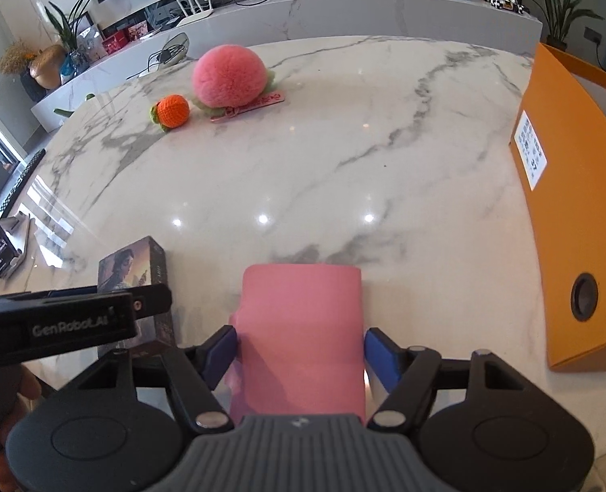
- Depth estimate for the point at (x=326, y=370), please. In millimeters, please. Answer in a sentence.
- The camera is separated from the point at (x=326, y=370) by 126 mm.
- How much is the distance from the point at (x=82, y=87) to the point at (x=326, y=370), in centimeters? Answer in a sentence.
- The direct distance between the point at (x=82, y=87) and the point at (x=326, y=370) works out to 230.3 cm.
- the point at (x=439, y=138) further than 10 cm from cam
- Yes
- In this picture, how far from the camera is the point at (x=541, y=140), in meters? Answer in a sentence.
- The z-distance from the camera to the point at (x=541, y=140) is 0.165 m.
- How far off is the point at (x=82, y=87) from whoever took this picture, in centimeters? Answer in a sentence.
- Along the camera's viewing axis, the point at (x=82, y=87) is 142.6 cm out.
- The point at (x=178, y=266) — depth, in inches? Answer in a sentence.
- The camera is separated from the point at (x=178, y=266) by 8.7 in.
